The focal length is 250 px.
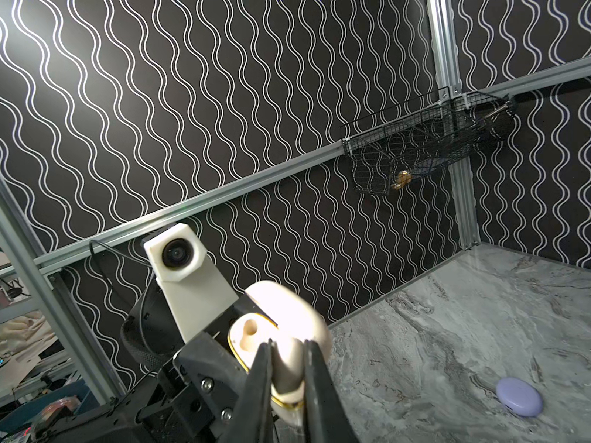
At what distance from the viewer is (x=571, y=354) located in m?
0.416

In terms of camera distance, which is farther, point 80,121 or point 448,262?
point 448,262

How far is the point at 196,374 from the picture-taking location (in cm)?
15.2

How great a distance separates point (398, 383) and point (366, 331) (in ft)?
0.439

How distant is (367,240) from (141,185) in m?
0.563

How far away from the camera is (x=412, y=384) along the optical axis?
0.446 meters

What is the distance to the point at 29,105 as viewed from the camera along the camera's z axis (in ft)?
1.327

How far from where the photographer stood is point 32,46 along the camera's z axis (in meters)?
0.392

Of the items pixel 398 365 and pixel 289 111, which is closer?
pixel 398 365

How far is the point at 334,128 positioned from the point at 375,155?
0.450 feet

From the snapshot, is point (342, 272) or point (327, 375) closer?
point (327, 375)

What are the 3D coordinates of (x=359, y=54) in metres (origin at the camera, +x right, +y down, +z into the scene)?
(0.154, -0.378, 0.595)

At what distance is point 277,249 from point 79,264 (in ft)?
1.310

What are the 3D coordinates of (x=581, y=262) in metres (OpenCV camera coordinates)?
(0.653, 0.087, 0.590)

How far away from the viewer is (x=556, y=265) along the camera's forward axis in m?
0.590

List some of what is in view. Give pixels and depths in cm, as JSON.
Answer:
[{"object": "earbud", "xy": [288, 364], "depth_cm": 8.0}, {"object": "case", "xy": [249, 333], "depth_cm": 12.9}]

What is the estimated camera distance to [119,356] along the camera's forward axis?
20.55 inches

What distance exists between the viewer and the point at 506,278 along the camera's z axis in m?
0.603
